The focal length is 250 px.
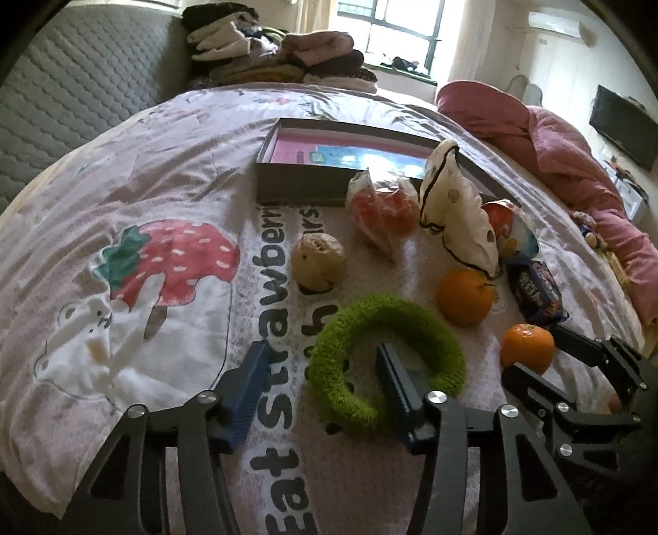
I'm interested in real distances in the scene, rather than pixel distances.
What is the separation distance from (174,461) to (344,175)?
0.227 m

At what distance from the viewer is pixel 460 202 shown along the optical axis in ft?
0.430

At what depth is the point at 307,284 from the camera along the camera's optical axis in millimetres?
145

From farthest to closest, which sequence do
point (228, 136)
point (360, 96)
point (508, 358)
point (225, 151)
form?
point (360, 96), point (228, 136), point (225, 151), point (508, 358)

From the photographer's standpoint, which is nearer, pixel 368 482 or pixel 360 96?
pixel 368 482

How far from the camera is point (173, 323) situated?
11.9 centimetres

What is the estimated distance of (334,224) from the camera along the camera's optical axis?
19.7 centimetres

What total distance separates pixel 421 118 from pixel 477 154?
0.719 feet

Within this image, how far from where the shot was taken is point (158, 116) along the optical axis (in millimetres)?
427

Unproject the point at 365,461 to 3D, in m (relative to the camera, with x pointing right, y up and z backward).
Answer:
(0.018, -0.080, -0.093)

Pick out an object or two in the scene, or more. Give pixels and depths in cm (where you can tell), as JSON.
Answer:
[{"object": "bedsheet", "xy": [123, 173], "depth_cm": 22.7}, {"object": "green ring", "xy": [332, 367]}]

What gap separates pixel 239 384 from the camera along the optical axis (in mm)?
83

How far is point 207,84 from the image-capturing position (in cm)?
87.1

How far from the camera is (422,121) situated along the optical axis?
57.5cm

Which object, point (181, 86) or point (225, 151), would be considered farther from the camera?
point (181, 86)

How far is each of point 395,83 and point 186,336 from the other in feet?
10.341

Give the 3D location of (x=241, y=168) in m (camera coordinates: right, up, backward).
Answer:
(-0.093, 0.127, -0.253)

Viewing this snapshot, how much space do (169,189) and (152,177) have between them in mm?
43
